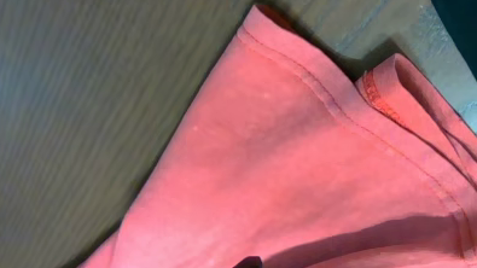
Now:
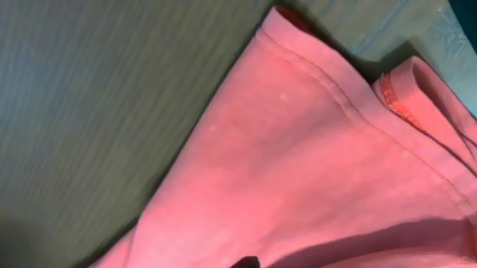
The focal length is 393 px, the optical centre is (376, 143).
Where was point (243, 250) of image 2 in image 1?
[230, 251]
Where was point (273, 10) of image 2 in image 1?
[254, 8]
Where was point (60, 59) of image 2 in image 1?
[38, 59]
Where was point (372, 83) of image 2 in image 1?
[355, 81]
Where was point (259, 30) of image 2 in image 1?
[240, 29]
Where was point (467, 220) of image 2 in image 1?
[453, 216]
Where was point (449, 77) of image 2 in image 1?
[432, 74]
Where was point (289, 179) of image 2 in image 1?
[274, 178]
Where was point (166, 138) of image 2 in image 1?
[148, 138]
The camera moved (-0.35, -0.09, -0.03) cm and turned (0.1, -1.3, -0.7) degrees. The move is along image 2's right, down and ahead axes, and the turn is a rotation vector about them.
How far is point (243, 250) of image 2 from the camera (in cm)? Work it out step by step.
Match in image 1: (230, 251)
Lens distortion: small
Without the rotation = (230, 251) rotated by (-0.1, 1.3, 0.7) degrees = (239, 249)
Disparity in x = 239 - 243 = -4 px, too small to triangulate
Depth ≈ 25.5 cm
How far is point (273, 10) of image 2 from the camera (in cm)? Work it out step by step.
Match in image 1: (254, 8)
Lens distortion: small
Without the rotation = (254, 8) rotated by (-0.1, 1.3, 0.7) degrees = (265, 8)
Disparity in x = 265 - 273 = -8 px, too small to triangulate
Depth ≈ 18.4 cm
